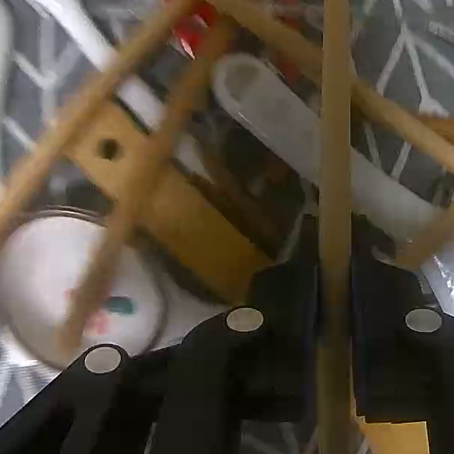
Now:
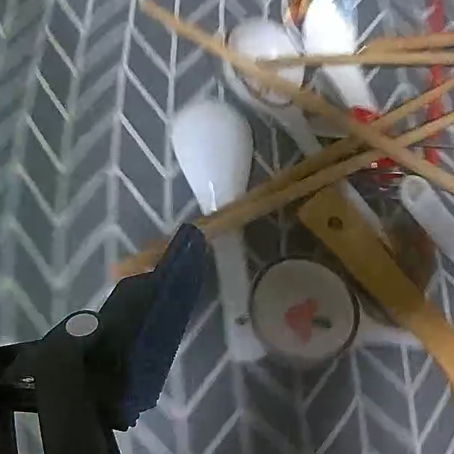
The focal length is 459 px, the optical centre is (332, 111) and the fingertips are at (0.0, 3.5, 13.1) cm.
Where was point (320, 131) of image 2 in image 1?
[108, 12]
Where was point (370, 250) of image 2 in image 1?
[166, 188]
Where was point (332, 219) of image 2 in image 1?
[107, 143]
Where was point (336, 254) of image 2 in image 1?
[117, 199]
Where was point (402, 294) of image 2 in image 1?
[226, 255]
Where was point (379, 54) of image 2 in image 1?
out of view
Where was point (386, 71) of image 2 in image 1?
out of view
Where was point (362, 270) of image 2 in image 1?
[157, 221]
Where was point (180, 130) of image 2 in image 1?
out of view
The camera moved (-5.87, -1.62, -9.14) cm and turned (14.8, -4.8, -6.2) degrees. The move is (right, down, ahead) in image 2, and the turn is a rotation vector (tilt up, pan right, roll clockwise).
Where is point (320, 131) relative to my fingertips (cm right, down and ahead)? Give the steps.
In image 1: (108, 12)
Lens distortion: too large to triangulate
Estimated depth ≈ 25.0 cm
Right of the camera = (x − centre x) × depth / focal length = (320 − 332) × 25.0 / 459 = -0.7 cm
Down from the camera = (y − centre y) × depth / focal length = (131 − 111) × 25.0 / 459 = 1.1 cm
Offset = (right, down, depth) − fingertips = (-0.7, 1.1, 25.0) − (0.0, 3.5, 13.1) = (-0.7, -2.4, 11.9) cm
Between the fingers? no
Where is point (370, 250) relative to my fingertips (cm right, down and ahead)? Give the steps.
In image 1: (166, 188)
Lens distortion: large, but it mostly cancels out here
Corrected for the turn = (166, 188) rotated by (-14.8, 4.8, 6.2) degrees = (184, 296)
Shift in x = 184 − 370 = -186 px
Pixels from centre = 184 − 332 = -148 px
Depth = (focal length × move right − pixels from centre × move ahead) / shift = (459 × (-5.87) − (-148) × (-9.14)) / (-186) = (-2694.33 − 1352.72) / (-186) = -4047.05 / (-186) = 21.8 cm
Right of the camera ≈ 1.8 cm
Down from the camera ≈ 6.8 cm
Offset = (right, down, depth) − fingertips = (1.8, 6.8, 21.8) − (0.0, 3.5, 13.1) = (1.8, 3.3, 8.7) cm
Between the fingers? no
